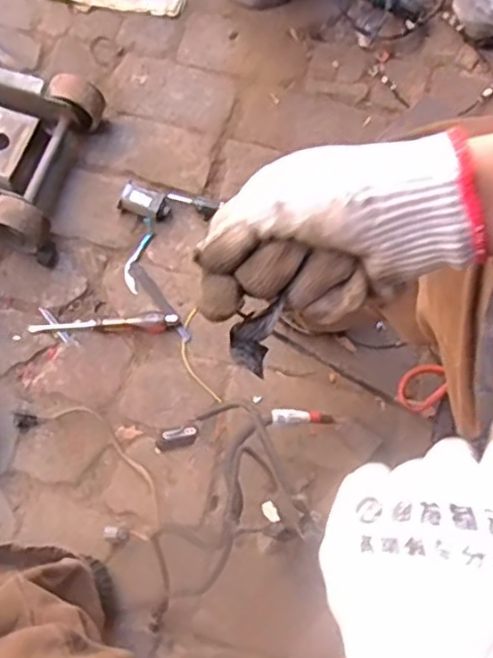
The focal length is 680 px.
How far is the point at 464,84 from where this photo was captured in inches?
42.44

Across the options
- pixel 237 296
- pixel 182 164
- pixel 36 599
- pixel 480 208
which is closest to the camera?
pixel 480 208

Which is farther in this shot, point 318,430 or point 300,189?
point 318,430

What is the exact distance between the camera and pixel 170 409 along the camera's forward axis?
3.064 feet

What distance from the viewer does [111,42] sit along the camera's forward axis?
3.595 ft

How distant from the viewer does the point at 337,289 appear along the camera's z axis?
1.089ft

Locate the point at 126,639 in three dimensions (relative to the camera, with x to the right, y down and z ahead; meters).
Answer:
(-0.152, 0.391, 0.852)

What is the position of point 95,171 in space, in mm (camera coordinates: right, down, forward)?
(-231, -240, 1040)

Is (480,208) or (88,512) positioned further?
(88,512)

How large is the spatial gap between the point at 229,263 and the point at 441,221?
0.10 metres

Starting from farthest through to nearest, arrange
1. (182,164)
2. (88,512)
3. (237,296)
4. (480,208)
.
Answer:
(182,164) > (88,512) > (237,296) > (480,208)

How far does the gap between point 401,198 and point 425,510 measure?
0.13 metres

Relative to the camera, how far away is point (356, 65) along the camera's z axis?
108.8 cm

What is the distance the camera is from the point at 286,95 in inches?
42.48

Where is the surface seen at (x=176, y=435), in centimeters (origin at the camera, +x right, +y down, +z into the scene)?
(-5.9, 8.9, 57.0)

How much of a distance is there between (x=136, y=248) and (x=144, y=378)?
192 millimetres

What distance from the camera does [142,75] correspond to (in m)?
1.08

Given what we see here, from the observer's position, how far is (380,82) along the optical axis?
3.514 ft

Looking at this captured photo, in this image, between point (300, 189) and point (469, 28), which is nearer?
point (300, 189)

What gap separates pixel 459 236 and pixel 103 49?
94.3 cm

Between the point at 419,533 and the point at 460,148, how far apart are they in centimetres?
16.3

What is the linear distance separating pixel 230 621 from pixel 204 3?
0.94 m

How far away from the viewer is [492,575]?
0.852ft
